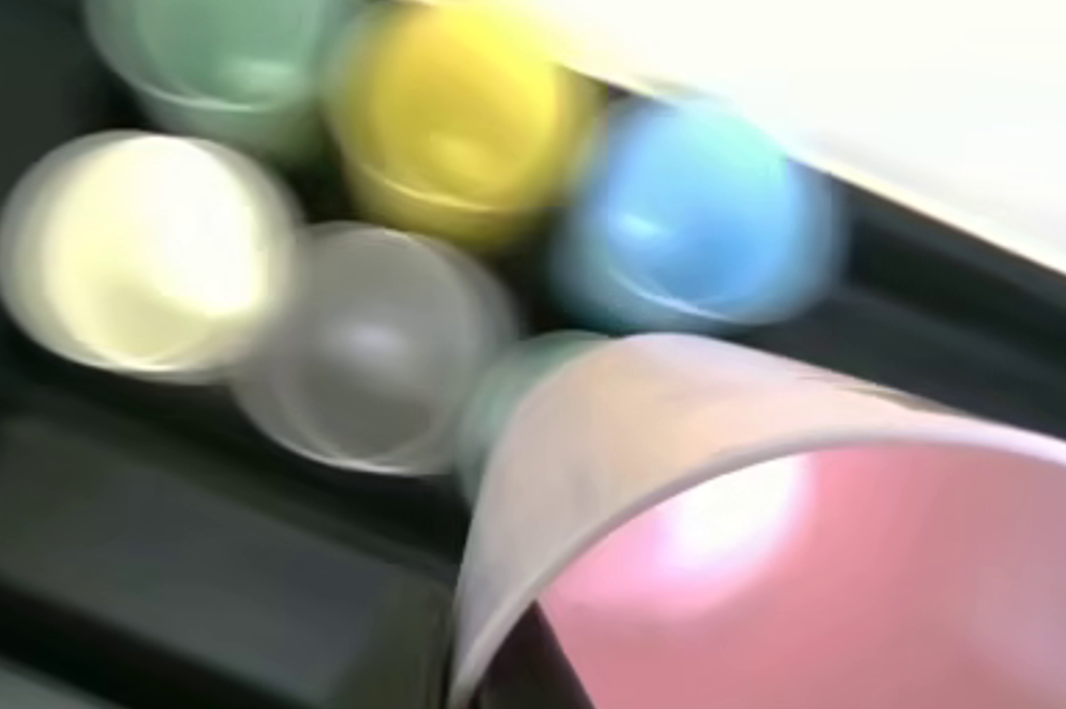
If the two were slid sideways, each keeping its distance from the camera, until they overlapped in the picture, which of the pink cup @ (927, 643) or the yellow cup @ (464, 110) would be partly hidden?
the yellow cup
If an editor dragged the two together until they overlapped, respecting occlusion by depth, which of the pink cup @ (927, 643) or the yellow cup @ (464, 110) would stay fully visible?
the pink cup
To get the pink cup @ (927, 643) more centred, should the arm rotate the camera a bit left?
no
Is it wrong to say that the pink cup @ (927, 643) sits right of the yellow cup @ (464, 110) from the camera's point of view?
no
